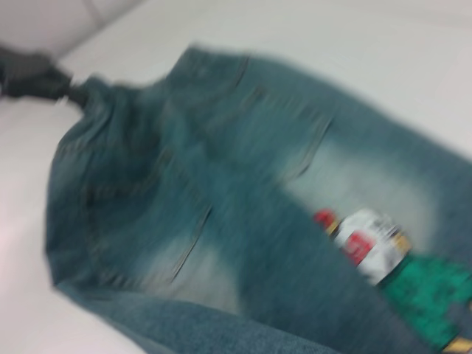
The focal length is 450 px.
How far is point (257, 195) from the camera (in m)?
0.388
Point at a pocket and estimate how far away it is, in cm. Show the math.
Pixel: (146, 223)
Edge pixels: (90, 254), (203, 198)
Span in the image = √((203 - 90)² + (254 - 198)²) = 126 px
Real span ≈ 12.2 cm
Depth = focal length · real span / span in the image = 450 · 12.2 / 126 = 43.6 cm
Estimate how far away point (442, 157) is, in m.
0.357
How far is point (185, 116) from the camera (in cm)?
51.6
